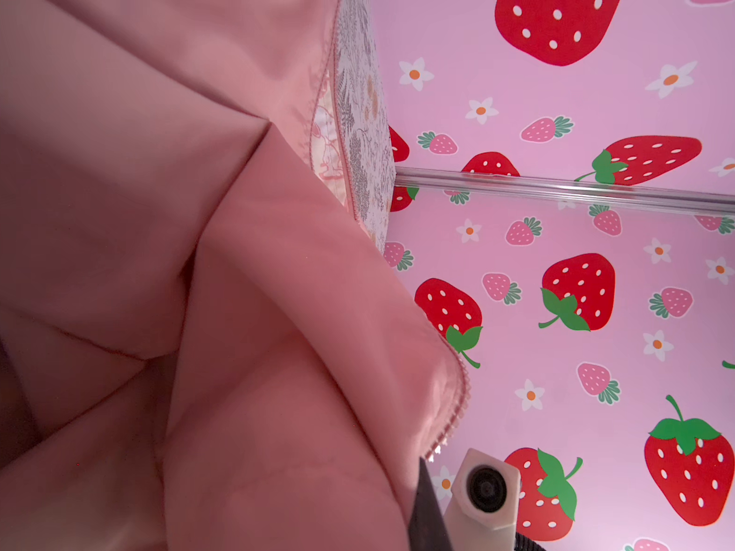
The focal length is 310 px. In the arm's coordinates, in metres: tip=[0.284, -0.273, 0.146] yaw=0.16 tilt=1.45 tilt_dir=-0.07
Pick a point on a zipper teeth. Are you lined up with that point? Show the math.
Zipper teeth: at (454, 414)
Going straight down, the gripper lands at: (99, 436)
Gap right in the picture ≈ 0.021 m
Gap up in the picture ≈ -0.001 m
Picture right, in the arm's axes = (cos(yaw), sin(yaw)) = (cos(0.16), sin(0.16)) = (0.987, 0.159)
Picture up, in the arm's axes = (-sin(yaw), cos(yaw)) = (-0.159, 0.987)
Move = gap right × picture right + gap up × picture up = 0.021 × (0.987, 0.159) + (-0.001) × (-0.159, 0.987) = (0.021, 0.002) m
Goal = tip + move = (0.284, -0.273) + (0.021, 0.002) = (0.305, -0.271) m
Distance to move = √(0.021² + 0.002²) = 0.021 m
Lined up (within 0.02 m)? 0.021 ≥ 0.02, so no
